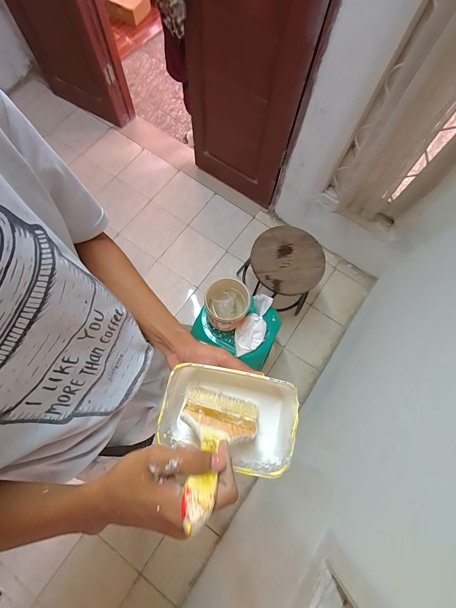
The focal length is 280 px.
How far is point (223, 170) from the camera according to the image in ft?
5.625

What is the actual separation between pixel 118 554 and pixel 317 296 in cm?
158.5

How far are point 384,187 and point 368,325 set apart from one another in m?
0.718

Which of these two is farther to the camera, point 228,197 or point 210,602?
point 228,197

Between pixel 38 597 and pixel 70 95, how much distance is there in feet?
9.319

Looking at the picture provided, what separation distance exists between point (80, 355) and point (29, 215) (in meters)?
0.171

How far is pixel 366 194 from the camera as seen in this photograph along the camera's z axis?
1.225 m

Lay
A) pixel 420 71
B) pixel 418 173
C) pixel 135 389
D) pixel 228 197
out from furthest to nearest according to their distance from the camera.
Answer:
1. pixel 228 197
2. pixel 418 173
3. pixel 420 71
4. pixel 135 389

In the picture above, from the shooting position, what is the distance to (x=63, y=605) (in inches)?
46.41

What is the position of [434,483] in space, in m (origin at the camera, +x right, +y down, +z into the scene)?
(0.830, 0.726, 1.114)

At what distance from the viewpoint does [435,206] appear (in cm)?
113.9

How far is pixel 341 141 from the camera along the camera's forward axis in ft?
3.690

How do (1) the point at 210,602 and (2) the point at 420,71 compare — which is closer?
(2) the point at 420,71

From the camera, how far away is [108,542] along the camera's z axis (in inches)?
49.50

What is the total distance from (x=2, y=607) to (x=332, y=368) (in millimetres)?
1821

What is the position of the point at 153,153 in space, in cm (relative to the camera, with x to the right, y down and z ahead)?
(-51.9, -104.0, 191.5)

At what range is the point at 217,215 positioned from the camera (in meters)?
1.684

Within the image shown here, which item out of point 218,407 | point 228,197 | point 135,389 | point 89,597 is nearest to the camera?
point 218,407

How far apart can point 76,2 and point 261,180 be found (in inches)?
50.50

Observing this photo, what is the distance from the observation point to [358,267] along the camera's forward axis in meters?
1.618

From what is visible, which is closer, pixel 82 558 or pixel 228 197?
pixel 82 558

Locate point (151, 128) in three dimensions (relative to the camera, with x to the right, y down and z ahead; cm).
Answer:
(-56.0, -128.7, 203.0)

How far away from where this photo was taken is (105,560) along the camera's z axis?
122.6 cm
